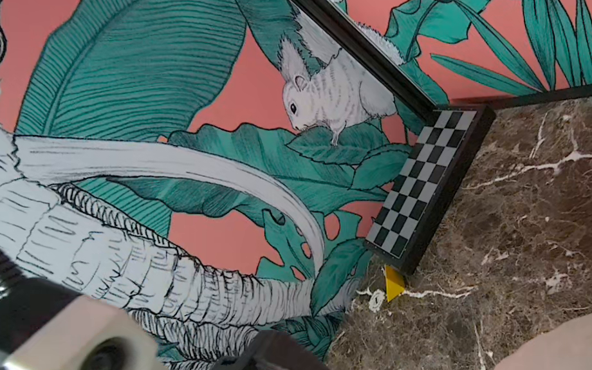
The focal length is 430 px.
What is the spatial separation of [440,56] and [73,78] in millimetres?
522

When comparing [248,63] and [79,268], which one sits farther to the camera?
[248,63]

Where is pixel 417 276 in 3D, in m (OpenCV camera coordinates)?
(0.189, 0.133, 0.650)

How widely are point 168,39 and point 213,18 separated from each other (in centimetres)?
7.5

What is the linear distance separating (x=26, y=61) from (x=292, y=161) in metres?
0.35

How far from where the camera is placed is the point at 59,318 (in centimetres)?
16.5

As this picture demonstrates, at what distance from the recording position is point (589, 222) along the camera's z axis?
42.9 cm

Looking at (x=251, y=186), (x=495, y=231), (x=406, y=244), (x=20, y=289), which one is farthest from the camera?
(x=251, y=186)

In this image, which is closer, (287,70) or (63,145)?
(63,145)

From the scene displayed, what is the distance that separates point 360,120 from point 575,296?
0.52 meters

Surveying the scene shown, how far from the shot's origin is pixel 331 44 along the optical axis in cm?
82.3

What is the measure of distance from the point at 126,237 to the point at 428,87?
560mm

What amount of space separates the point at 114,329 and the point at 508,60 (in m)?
0.64

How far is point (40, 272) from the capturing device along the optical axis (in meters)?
0.68

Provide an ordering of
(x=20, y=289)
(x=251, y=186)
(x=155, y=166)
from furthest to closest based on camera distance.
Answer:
1. (x=251, y=186)
2. (x=155, y=166)
3. (x=20, y=289)

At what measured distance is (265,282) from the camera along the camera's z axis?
2.552 feet

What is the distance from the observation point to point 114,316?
6.47 inches

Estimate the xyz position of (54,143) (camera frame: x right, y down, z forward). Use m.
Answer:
(-0.298, -0.041, 0.684)

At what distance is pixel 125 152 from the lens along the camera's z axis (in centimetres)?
71.1

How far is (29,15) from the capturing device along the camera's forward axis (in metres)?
0.68

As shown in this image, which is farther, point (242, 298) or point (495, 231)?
point (242, 298)

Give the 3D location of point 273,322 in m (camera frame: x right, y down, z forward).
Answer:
(-0.037, 0.229, 0.785)

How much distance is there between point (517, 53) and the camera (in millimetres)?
601
